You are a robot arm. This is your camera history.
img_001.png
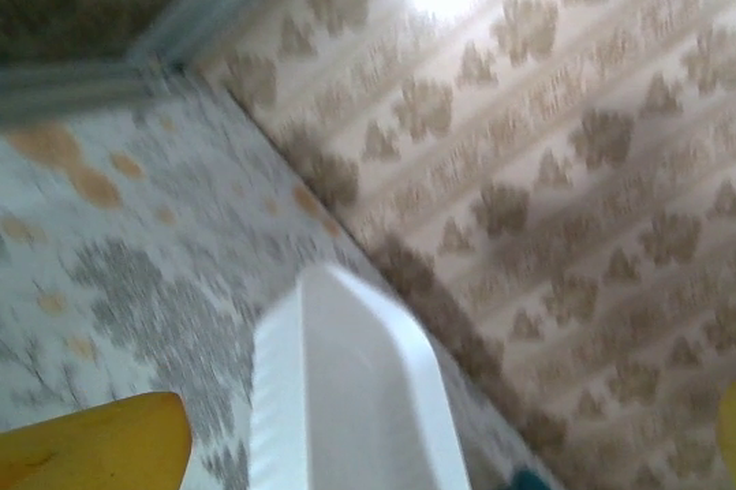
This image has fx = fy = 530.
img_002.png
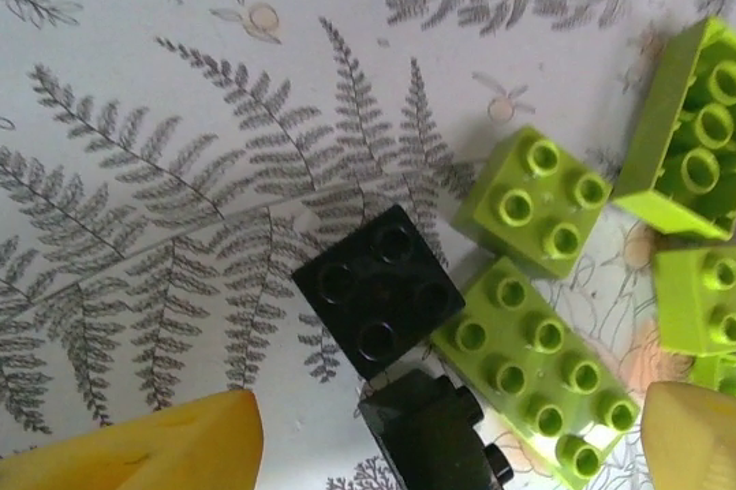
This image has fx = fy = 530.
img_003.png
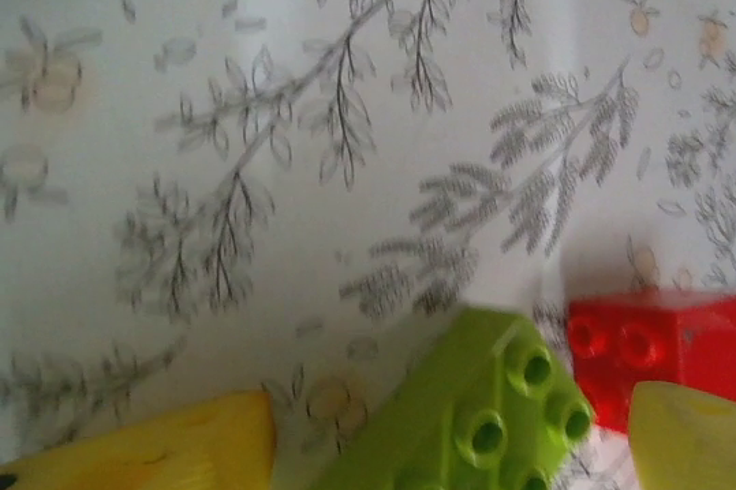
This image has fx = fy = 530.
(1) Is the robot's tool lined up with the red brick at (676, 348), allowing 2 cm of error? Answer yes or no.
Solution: no
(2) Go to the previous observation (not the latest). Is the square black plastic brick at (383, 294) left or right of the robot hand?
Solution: left
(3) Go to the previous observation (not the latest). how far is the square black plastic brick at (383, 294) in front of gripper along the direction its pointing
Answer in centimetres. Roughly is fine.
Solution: 4 cm
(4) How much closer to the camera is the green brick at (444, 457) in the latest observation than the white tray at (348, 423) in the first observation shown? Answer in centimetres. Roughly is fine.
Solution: 33 cm
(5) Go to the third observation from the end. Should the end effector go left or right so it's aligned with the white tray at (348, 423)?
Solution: left
